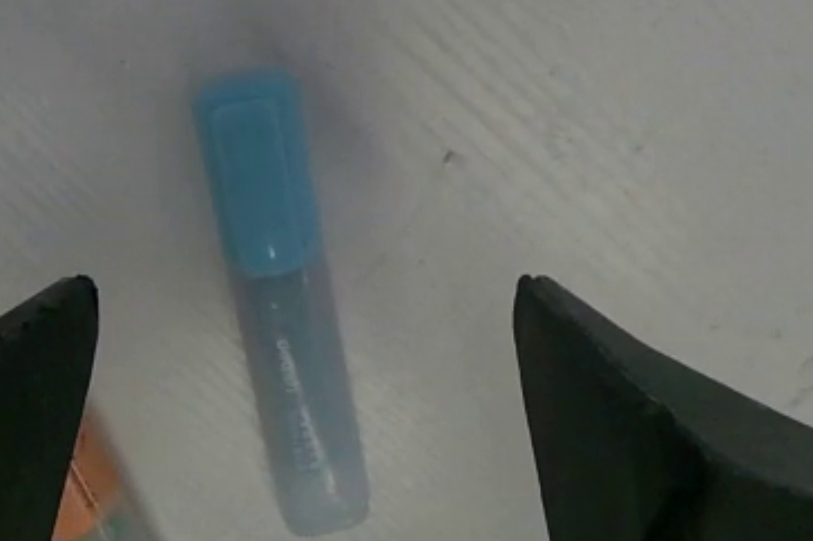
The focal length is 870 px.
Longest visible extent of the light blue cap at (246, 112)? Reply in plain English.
The true length of the light blue cap at (246, 112), not its pixel size, is 4.7 cm.
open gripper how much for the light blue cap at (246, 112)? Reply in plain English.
A grasp on the light blue cap at (246, 112) requires a jaw opening of about 2.2 cm.
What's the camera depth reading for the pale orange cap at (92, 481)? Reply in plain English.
From where the picture was taken, the pale orange cap at (92, 481) is about 21.1 cm away.
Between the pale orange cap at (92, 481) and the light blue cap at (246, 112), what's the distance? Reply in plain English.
From the pale orange cap at (92, 481) to the light blue cap at (246, 112) it is 9.9 cm.
